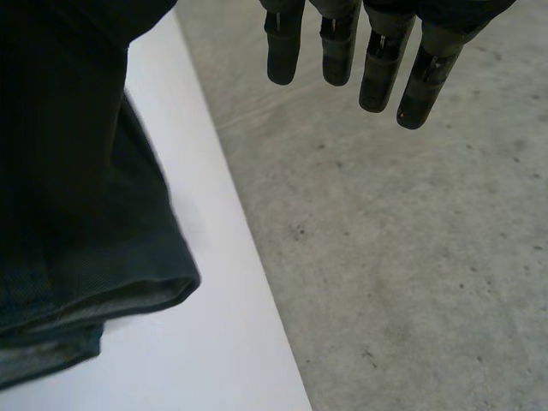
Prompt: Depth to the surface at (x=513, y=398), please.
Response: 476 millimetres

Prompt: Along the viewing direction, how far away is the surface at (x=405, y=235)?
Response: 529 millimetres

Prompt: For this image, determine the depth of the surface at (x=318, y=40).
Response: 579 millimetres

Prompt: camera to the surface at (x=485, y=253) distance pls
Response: 487 millimetres

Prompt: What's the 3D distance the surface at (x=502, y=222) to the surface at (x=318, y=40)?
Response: 408 millimetres

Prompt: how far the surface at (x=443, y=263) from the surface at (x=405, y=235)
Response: 68 millimetres

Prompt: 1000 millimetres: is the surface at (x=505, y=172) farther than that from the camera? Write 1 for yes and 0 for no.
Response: 0

